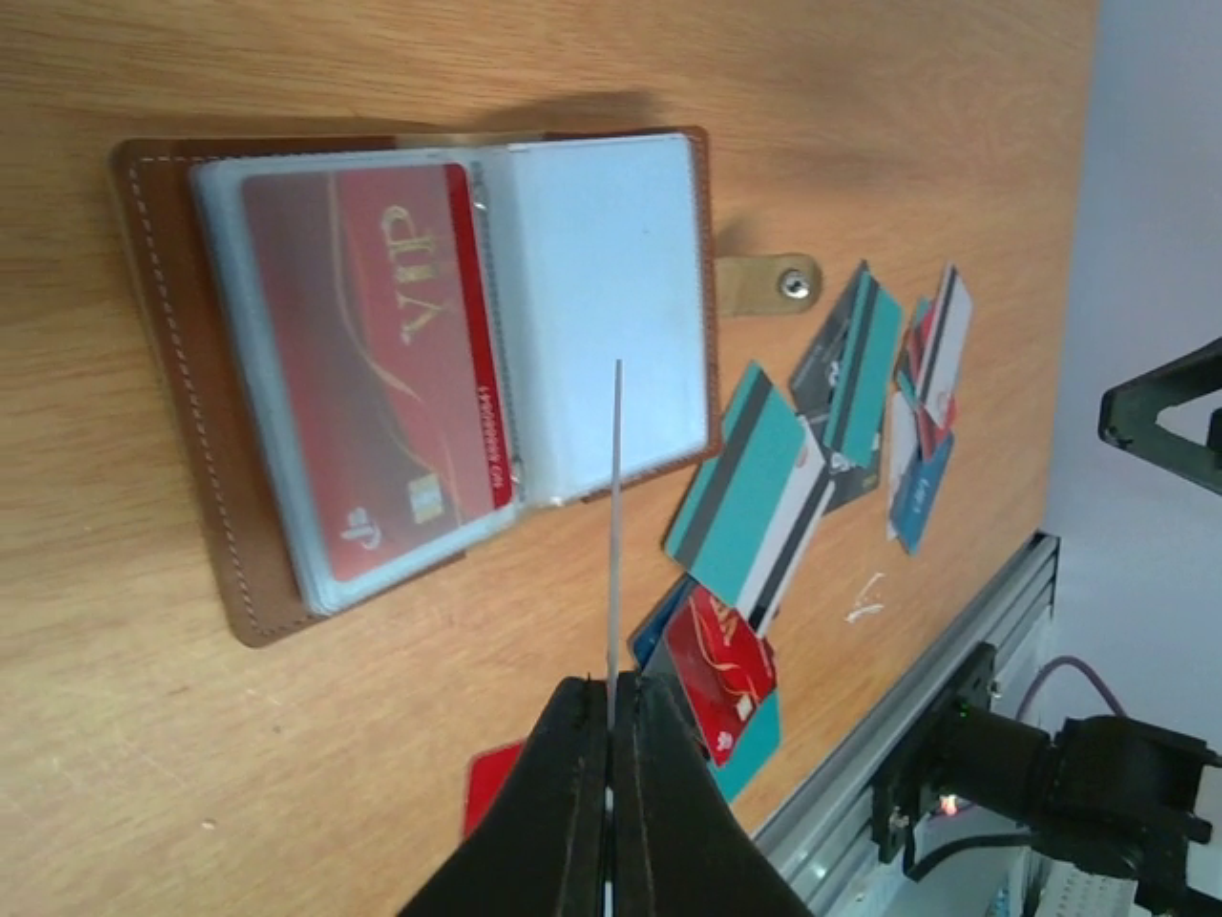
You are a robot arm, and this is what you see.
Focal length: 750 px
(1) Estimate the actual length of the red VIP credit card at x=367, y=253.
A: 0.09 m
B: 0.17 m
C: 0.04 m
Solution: A
